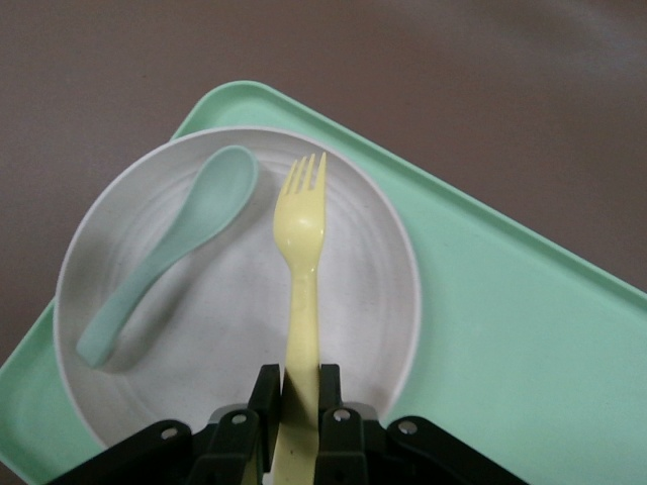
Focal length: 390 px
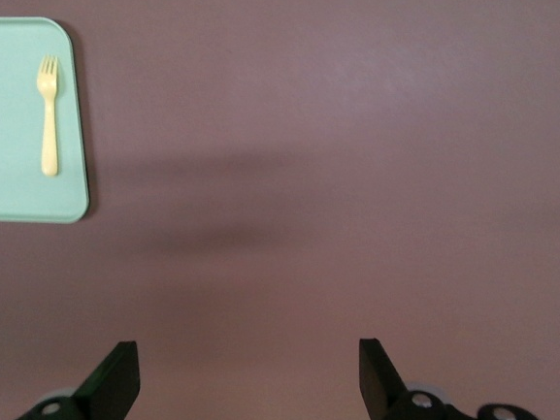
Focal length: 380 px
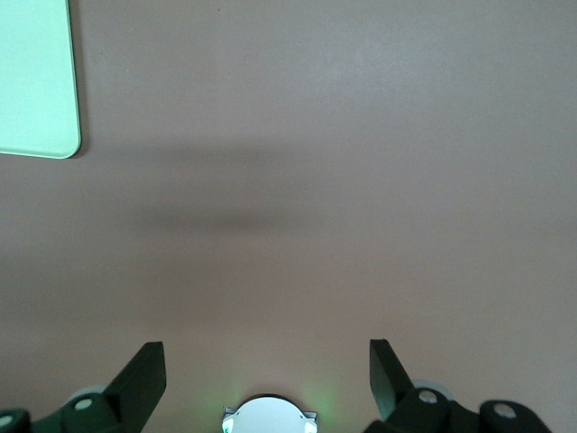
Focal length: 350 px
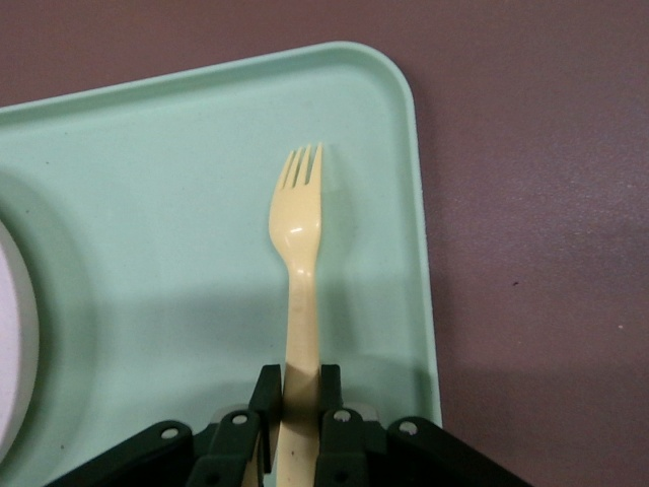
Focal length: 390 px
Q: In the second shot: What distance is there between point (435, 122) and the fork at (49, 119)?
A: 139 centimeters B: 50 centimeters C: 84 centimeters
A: B: 50 centimeters
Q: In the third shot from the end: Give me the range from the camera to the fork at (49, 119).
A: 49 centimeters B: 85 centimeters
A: A: 49 centimeters
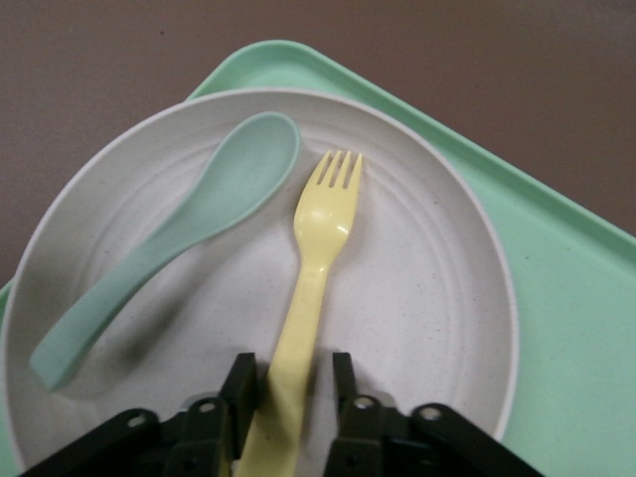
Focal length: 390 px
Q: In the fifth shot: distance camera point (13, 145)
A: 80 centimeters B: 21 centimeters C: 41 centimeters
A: B: 21 centimeters
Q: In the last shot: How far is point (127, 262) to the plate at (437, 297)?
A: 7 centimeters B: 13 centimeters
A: B: 13 centimeters
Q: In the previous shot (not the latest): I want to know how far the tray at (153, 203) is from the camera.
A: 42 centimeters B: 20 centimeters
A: B: 20 centimeters
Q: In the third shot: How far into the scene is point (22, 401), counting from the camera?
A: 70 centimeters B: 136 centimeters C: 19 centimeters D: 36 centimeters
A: A: 70 centimeters
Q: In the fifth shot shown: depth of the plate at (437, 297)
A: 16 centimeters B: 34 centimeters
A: A: 16 centimeters
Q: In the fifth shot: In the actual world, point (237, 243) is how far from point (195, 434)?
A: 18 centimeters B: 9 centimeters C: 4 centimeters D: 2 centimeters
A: B: 9 centimeters
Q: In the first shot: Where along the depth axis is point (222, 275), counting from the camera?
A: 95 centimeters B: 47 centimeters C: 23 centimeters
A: C: 23 centimeters
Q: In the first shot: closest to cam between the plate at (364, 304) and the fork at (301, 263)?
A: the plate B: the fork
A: B: the fork
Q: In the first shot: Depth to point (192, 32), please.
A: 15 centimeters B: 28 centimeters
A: B: 28 centimeters
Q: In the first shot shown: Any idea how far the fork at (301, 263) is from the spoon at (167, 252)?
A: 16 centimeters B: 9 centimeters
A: B: 9 centimeters
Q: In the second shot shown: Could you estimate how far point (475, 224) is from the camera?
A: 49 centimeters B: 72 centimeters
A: A: 49 centimeters
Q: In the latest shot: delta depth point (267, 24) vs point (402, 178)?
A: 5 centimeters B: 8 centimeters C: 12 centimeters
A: A: 5 centimeters
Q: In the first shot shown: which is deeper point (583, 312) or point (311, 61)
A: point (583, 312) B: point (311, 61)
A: B: point (311, 61)
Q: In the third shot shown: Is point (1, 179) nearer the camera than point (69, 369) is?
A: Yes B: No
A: A: Yes
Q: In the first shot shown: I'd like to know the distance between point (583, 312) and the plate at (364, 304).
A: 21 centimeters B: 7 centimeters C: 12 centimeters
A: C: 12 centimeters
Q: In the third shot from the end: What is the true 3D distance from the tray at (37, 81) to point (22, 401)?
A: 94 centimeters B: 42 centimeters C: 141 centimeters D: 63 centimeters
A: D: 63 centimeters
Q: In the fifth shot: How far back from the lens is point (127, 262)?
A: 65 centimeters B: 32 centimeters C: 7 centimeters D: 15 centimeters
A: D: 15 centimeters
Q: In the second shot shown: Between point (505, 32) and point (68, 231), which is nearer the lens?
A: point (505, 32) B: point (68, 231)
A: A: point (505, 32)
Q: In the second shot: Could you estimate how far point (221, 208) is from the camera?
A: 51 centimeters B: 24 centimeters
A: A: 51 centimeters
